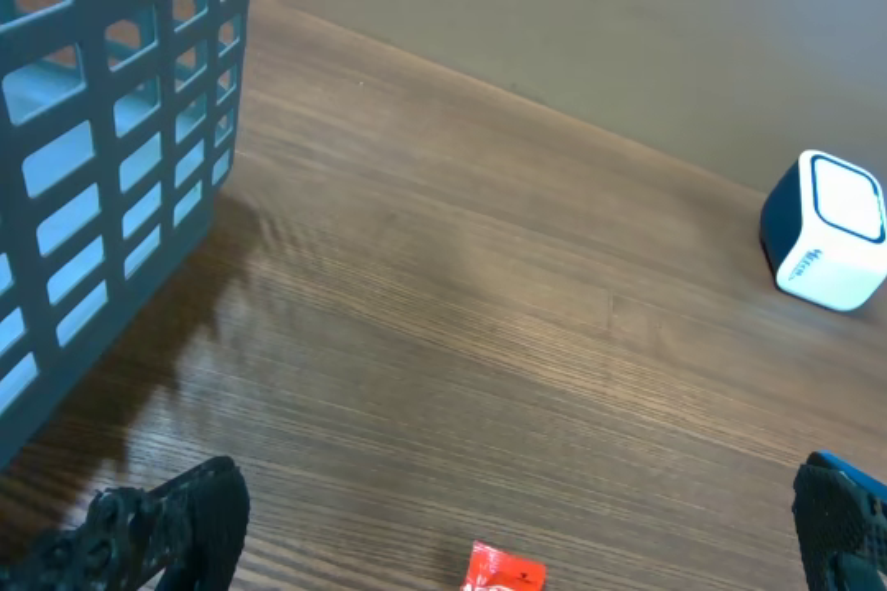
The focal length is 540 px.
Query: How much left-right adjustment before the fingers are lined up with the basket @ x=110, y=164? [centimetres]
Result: 13.3 left
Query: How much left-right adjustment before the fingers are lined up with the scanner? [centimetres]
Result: 25.1 right
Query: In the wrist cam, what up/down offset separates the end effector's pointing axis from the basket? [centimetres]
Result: 3.5 up
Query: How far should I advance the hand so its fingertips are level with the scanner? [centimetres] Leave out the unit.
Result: 34.9
